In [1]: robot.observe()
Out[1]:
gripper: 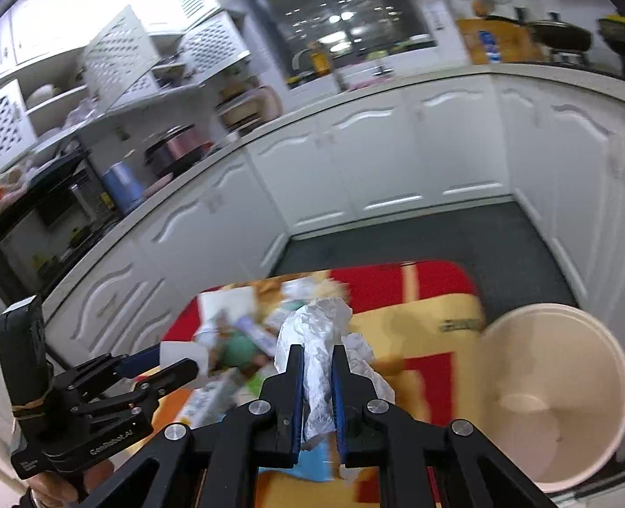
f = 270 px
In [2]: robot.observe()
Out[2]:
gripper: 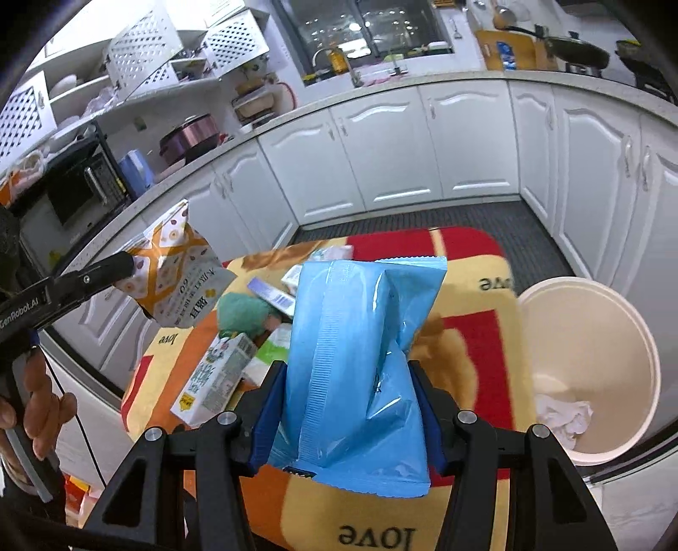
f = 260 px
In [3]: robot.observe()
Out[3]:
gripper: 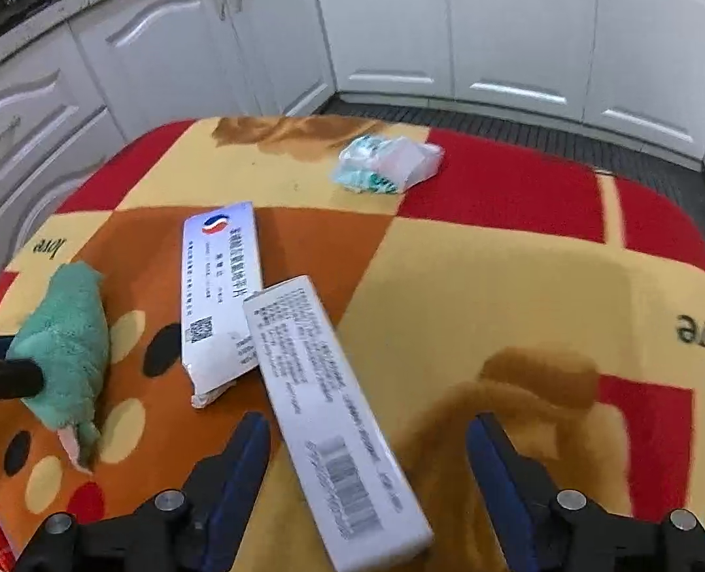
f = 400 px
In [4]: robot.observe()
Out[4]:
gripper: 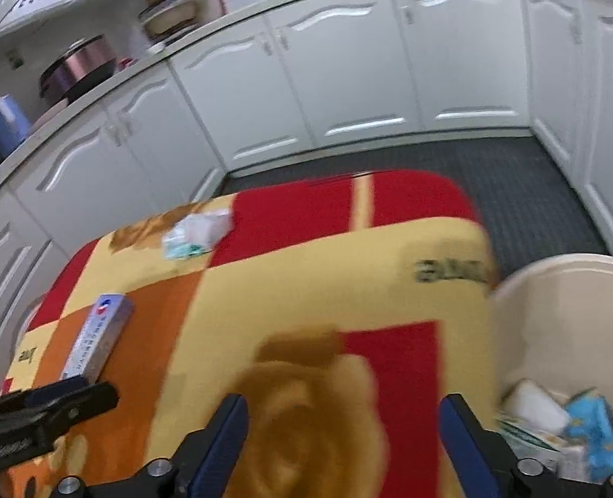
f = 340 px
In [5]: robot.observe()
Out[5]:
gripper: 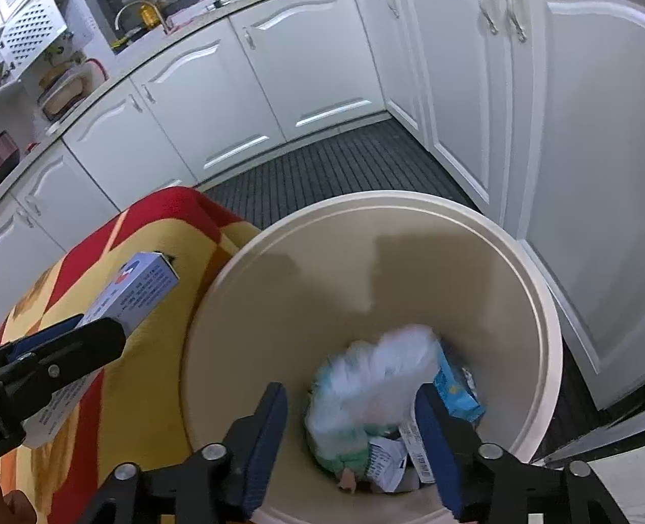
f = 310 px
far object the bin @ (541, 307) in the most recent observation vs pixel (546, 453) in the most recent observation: pixel (546, 453) in the most recent observation
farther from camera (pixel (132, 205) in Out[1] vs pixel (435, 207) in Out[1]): pixel (435, 207) in Out[1]
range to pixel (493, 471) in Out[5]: 5.5 cm
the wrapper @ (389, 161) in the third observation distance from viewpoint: 22.9 cm
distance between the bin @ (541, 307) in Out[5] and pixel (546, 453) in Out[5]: 44.3 cm
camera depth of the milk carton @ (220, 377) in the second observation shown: 24.1 cm
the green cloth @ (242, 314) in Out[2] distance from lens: 28.5 cm
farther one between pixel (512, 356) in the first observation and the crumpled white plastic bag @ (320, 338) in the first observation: pixel (512, 356) in the first observation
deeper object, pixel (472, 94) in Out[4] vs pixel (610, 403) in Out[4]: pixel (472, 94) in Out[4]
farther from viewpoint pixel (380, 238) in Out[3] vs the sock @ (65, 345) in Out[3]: pixel (380, 238) in Out[3]
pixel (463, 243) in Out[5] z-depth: 23.0 cm
